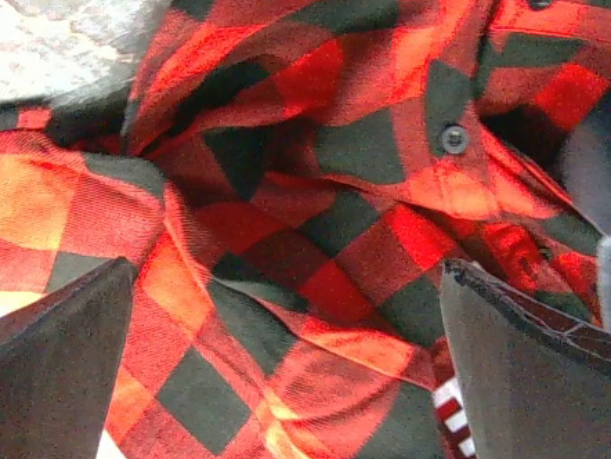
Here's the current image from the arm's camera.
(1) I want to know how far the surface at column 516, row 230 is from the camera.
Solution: roughly 13.2 in
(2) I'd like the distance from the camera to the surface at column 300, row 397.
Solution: roughly 6.6 in
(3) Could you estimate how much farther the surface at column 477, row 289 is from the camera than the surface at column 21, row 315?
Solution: roughly 0.8 in
